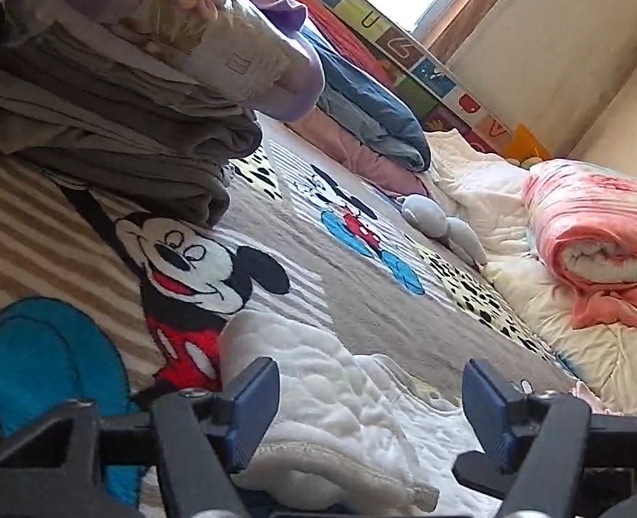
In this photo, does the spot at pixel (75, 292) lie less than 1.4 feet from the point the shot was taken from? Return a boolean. true
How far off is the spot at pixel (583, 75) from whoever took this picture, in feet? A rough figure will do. 6 feet
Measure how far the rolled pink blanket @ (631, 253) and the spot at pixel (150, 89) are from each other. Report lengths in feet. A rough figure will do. 3 feet
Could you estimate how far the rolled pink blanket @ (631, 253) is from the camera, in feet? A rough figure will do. 3 feet
